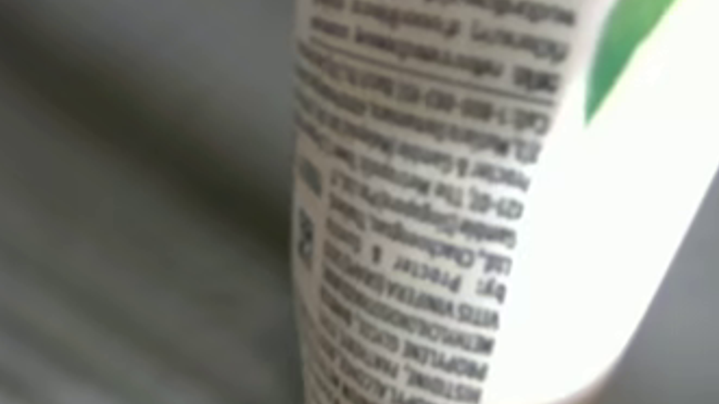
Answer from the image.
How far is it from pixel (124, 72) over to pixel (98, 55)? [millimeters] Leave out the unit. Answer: 6
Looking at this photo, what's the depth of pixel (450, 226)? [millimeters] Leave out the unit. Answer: 63
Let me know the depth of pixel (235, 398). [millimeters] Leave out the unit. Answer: 164
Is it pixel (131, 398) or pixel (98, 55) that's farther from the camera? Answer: pixel (131, 398)
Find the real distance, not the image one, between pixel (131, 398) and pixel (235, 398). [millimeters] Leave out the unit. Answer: 24
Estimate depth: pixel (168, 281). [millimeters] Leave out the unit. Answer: 156
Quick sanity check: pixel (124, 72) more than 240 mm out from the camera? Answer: nope
